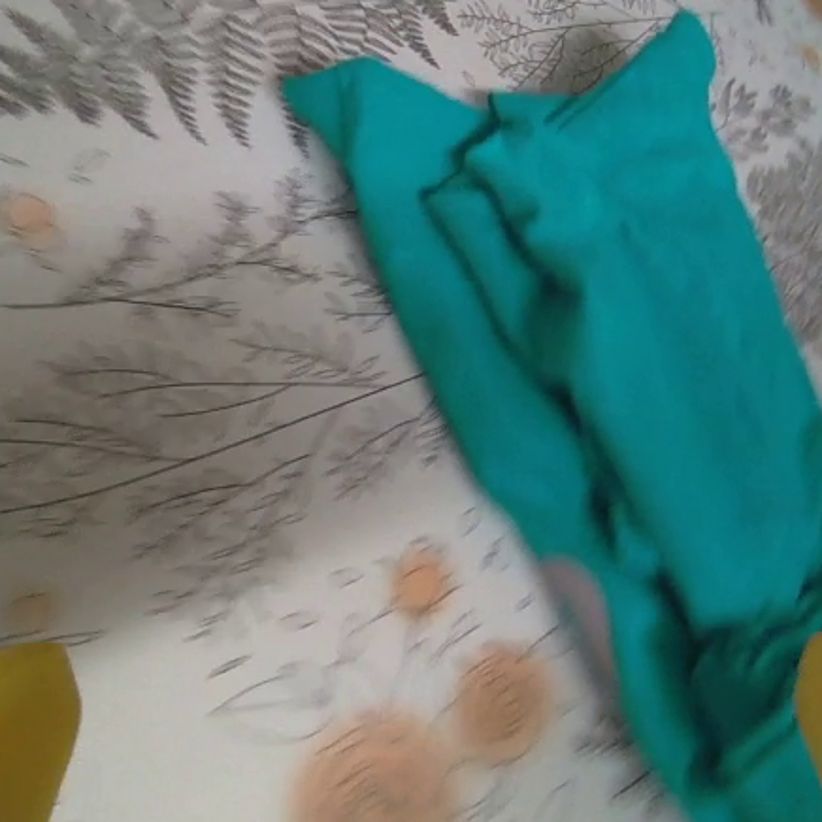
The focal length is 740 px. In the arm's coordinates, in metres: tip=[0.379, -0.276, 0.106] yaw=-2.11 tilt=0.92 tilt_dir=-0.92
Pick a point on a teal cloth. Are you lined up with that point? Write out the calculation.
Teal cloth: at (562, 246)
Spot straight below the gripper: (265, 683)
Offset right in the image ≈ 0.070 m
Offset up in the image ≈ 0.118 m
Image right, in the arm's axes = (cos(yaw), sin(yaw)) = (cos(-2.11), sin(-2.11)) = (-0.513, -0.858)
Image up, in the arm's axes = (-sin(yaw), cos(yaw)) = (0.858, -0.513)
Move = offset right × image right + offset up × image up = 0.070 × (-0.513, -0.858) + 0.118 × (0.858, -0.513) = (0.065, -0.121) m
Target = tip + move = (0.379, -0.276) + (0.065, -0.121) = (0.444, -0.397) m
Distance to move = √(0.065² + (-0.121)²) = 0.137 m
Lined up (within 0.02 m)? 0.137 ≥ 0.02, so no
